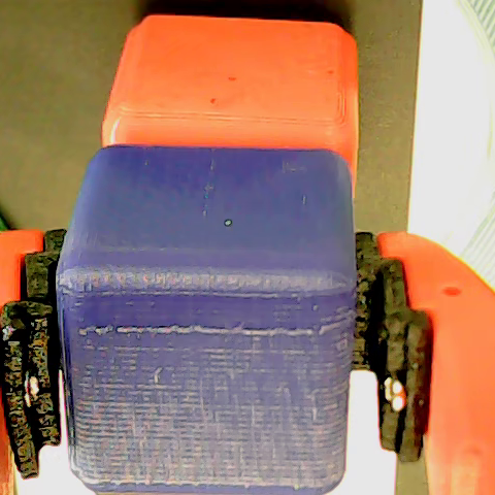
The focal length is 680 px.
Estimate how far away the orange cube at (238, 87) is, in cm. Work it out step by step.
Actual size ≈ 5.4 cm
Opposite edges: (118, 71), (357, 103)
Apparent size = √((357 − 118)² + (103 − 71)²) = 241 px
Depth = focal length × actual size ÷ apparent size = 680 × 5.4 ÷ 241 = 15.2 cm
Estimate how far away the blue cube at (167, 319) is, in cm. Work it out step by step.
Actual size ≈ 4.5 cm
Opposite edges: (58, 319), (353, 321)
Apparent size = √((353 − 58)² + (321 − 319)²) = 295 px
Depth = focal length × actual size ÷ apparent size = 680 × 4.5 ÷ 295 = 10.4 cm
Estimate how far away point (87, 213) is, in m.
0.107
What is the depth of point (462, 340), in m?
0.098
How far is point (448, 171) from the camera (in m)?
0.187
